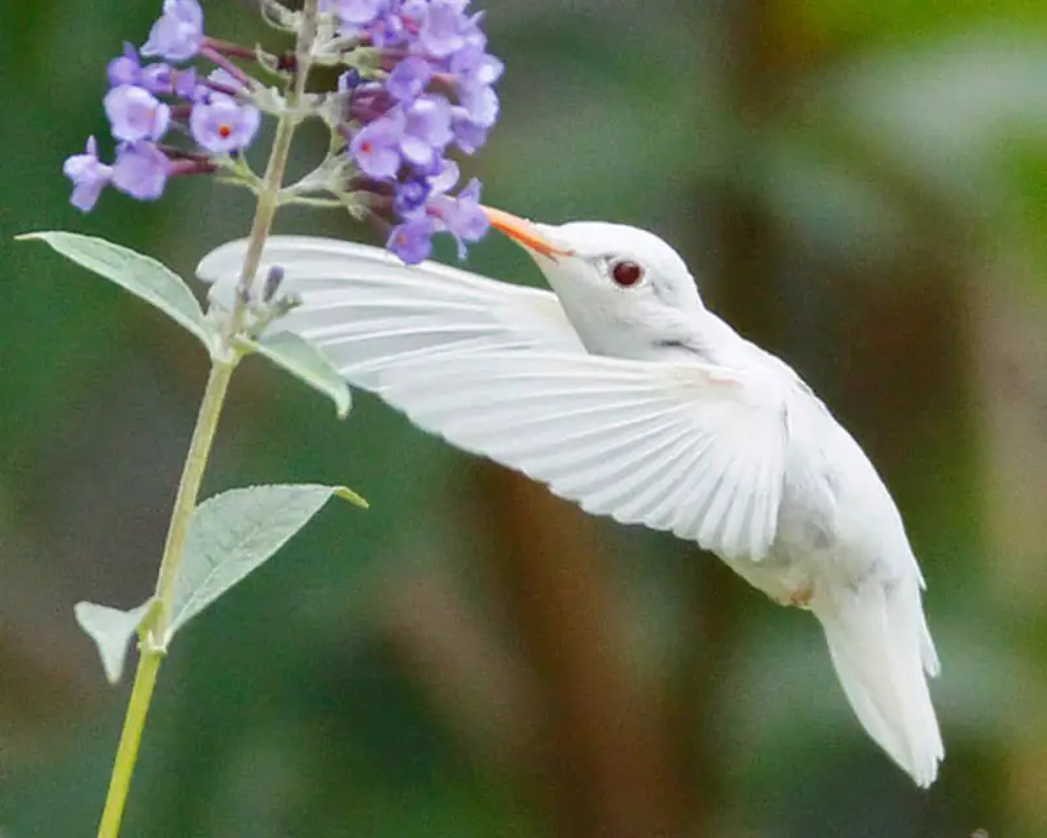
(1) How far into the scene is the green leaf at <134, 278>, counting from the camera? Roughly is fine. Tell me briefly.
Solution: Maybe 23 centimeters.
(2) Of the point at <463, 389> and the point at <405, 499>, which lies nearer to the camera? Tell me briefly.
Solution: Going with the point at <463, 389>.
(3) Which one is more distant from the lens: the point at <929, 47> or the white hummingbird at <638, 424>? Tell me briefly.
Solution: Farther: the point at <929, 47>
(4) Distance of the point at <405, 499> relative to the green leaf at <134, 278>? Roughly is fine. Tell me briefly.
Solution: approx 14 centimeters
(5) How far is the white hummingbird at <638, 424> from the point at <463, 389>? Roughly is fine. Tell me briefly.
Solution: Roughly 2 centimeters.
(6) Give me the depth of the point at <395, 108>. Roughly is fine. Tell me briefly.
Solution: About 23 centimeters.
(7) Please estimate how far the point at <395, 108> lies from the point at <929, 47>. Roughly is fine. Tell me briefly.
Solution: 16 centimeters or so.
